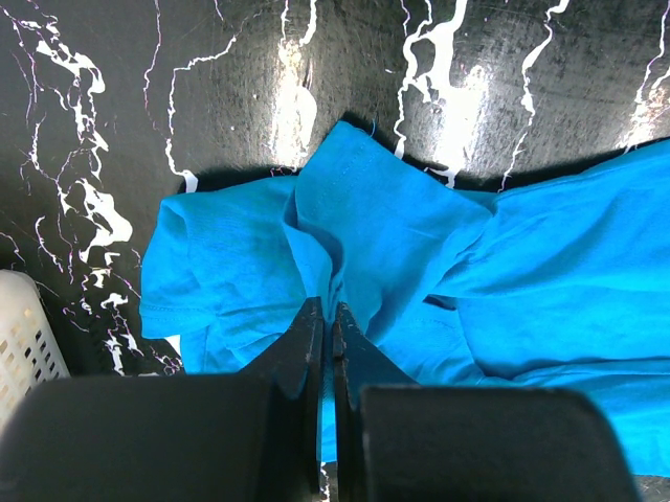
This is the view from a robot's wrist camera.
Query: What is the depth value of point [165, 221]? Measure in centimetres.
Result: 20.3 centimetres.
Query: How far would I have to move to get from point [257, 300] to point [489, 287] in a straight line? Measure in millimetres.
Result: 113 millimetres.
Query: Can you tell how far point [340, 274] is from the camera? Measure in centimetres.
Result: 18.4 centimetres.
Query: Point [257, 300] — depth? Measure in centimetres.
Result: 19.7 centimetres.
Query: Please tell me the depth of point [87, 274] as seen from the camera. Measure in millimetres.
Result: 253 millimetres.
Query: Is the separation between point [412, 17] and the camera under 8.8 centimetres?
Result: Nope.
